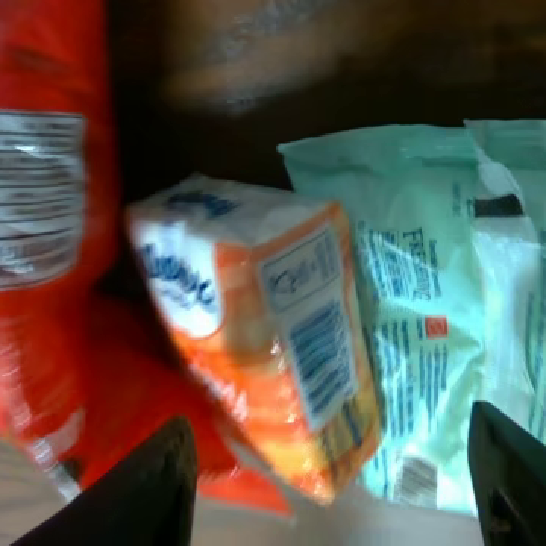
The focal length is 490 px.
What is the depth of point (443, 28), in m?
0.10
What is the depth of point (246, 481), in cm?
12.7
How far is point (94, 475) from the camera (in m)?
0.11
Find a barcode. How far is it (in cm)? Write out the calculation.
Position in the image: (417, 486)
Opposite edges: (397, 479), (438, 483)
Size in the image = sqrt((438 - 397)**2 + (483 - 479)**2) = 41 px
True size ~ 1.2 cm
Depth = focal length * true size / size in the image = 490 * 1.2 / 41 = 14.3 cm
